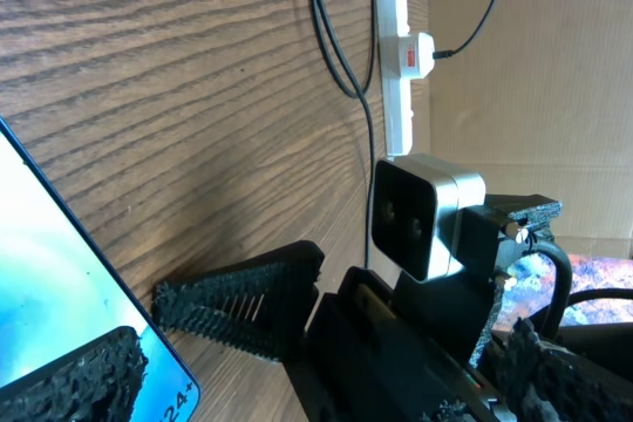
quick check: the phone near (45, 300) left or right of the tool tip left
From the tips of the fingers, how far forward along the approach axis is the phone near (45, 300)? around 1.9 centimeters
